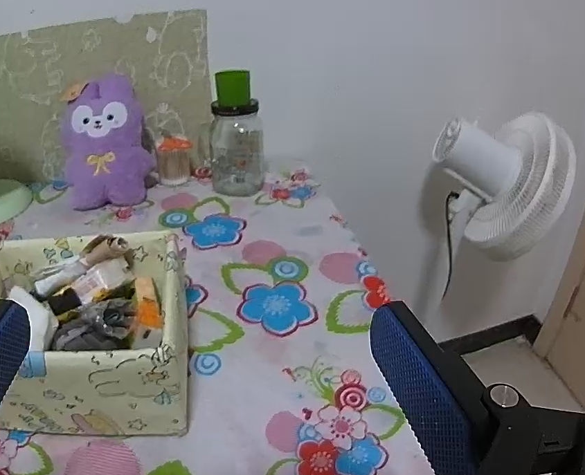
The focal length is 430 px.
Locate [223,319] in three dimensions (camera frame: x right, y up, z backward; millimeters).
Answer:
(-65, -82, -412)

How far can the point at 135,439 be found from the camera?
285mm

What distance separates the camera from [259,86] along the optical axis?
0.714 m

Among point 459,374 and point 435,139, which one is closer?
point 459,374

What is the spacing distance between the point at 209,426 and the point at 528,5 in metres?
1.002

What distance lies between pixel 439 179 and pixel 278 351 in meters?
0.667

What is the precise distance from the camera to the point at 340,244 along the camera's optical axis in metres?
0.538

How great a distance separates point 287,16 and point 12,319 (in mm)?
702

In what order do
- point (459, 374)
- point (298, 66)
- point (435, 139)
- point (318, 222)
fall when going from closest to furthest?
point (459, 374)
point (318, 222)
point (298, 66)
point (435, 139)

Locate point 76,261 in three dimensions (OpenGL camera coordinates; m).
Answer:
(-0.181, -0.024, -0.330)

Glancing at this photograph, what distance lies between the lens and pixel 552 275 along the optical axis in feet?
3.999

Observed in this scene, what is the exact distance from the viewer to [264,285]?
465mm

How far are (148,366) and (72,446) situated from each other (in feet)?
0.380

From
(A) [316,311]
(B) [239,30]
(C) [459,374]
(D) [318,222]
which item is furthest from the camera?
(B) [239,30]

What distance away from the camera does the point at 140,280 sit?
0.361 m

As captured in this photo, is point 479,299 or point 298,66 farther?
point 479,299

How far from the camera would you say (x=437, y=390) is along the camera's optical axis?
84 mm

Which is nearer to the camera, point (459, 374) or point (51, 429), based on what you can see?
point (459, 374)

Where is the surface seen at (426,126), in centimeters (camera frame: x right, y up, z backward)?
(28.6, 21.8, -83.6)

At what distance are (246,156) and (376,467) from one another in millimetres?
468

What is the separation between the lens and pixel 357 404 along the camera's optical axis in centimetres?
33.0

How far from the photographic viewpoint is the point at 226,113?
587mm

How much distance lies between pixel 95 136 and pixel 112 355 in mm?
449
